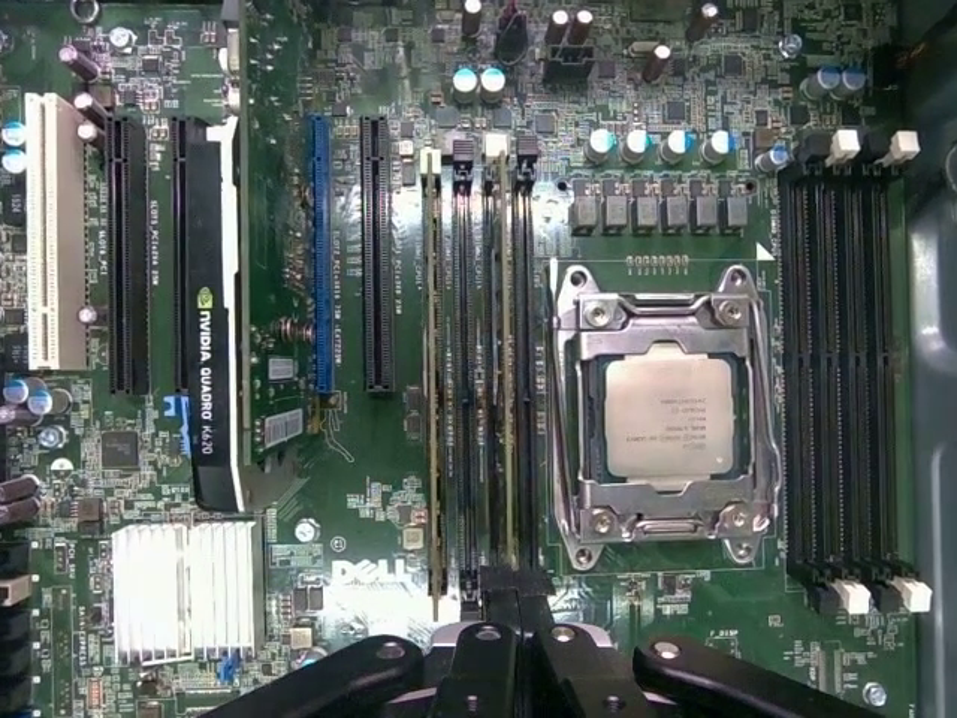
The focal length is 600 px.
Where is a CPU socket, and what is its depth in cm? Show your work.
Location: (660, 377)
Edges: (551, 416), (771, 412)
Apparent span = sqrt((771 - 551)^2 + (416 - 412)^2) = 220 px
Actual span: about 7.6 cm
Depth = focal length * actual span / apparent span = 600 * 7.6 / 220 = 20.7 cm
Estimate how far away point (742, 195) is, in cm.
20.6
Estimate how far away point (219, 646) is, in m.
0.191
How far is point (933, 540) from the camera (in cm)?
20.1
